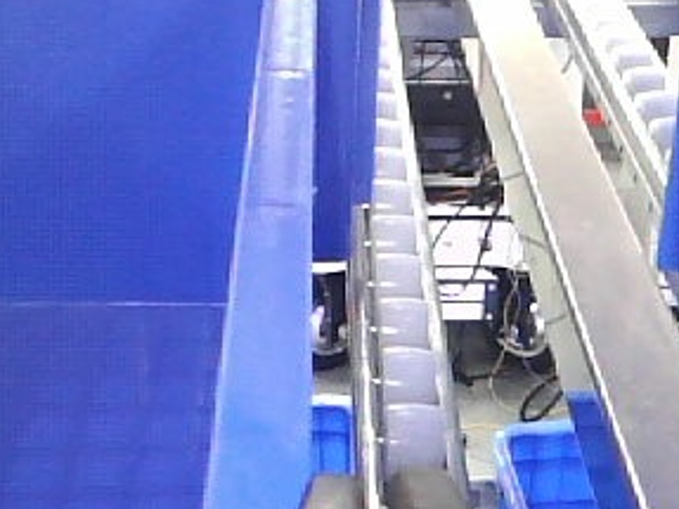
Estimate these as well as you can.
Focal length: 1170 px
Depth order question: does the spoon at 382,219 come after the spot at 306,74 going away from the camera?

No spoon in this image.

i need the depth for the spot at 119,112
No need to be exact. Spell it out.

Four hundred thirty-nine millimetres.

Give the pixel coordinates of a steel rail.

599,337

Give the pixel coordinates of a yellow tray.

Not in frame.

